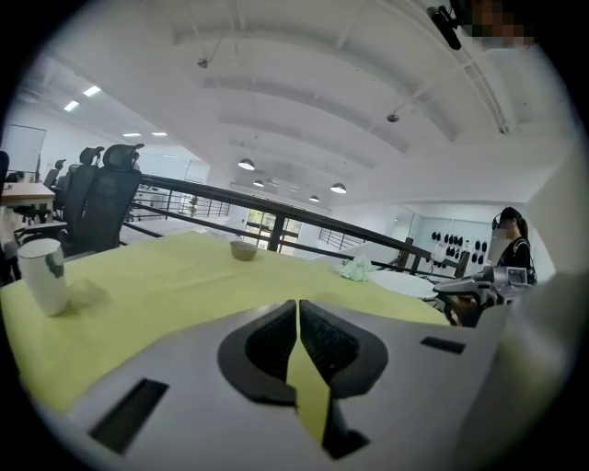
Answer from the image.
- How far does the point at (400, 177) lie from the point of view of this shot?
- Approx. 3113 millimeters
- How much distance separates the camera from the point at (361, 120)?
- Approx. 2497 millimeters
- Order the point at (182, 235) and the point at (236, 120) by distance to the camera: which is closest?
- The point at (182, 235)
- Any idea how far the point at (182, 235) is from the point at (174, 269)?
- Approx. 347 millimeters
